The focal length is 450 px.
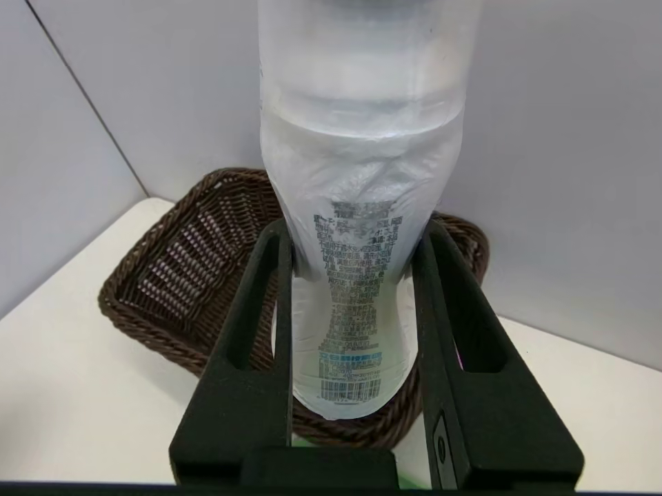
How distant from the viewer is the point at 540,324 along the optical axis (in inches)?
15.07

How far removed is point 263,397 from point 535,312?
0.348 meters

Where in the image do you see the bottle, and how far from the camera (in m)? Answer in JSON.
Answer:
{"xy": [358, 171], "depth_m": 0.098}

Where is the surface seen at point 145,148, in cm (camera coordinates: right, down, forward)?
(-23.7, -12.7, 56.3)

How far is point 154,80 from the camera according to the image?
17.94 inches

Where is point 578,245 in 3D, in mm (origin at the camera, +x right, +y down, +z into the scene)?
(168, -2, 313)

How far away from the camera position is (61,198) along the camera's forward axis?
556mm

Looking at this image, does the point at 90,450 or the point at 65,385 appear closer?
the point at 90,450

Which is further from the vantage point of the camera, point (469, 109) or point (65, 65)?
point (65, 65)

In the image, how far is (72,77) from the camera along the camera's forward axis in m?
0.524

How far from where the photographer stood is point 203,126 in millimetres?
468

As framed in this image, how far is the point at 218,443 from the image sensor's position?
71mm

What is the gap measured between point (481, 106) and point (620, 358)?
232mm

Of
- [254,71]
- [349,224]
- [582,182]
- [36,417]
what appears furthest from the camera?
[36,417]

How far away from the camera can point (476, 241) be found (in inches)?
13.26

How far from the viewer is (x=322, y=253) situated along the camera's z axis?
113mm

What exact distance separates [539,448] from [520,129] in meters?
0.249

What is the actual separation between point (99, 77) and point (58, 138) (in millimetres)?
95
